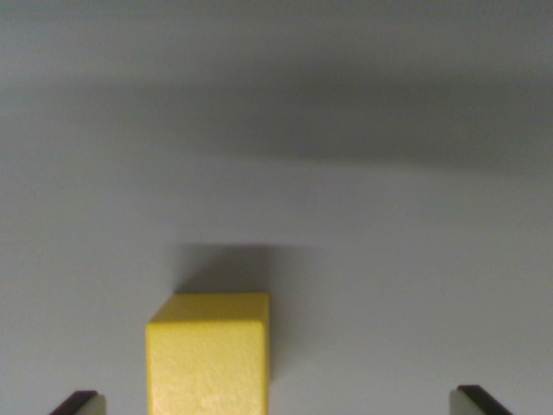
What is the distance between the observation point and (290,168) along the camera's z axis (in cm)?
22.8

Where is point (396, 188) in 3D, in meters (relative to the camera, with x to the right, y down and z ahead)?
(0.050, -0.011, 0.229)

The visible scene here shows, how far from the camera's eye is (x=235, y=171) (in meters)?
0.228

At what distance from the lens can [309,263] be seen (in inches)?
9.14

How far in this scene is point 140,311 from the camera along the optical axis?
0.235 m

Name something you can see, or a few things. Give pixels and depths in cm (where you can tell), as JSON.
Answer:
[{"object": "broad dark shadow band", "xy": [346, 112]}, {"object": "yellow cube", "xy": [208, 355], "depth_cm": 19.0}]

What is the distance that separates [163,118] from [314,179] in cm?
6.9

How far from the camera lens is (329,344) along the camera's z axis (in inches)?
9.29

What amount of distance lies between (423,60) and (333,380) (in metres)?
0.144

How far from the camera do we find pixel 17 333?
23.6 cm

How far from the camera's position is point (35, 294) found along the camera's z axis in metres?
0.234

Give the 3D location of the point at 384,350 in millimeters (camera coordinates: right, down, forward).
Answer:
(46, 61, 236)

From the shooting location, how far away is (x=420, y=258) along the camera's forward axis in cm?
23.2

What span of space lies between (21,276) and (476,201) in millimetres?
201

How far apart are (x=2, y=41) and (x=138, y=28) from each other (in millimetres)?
56
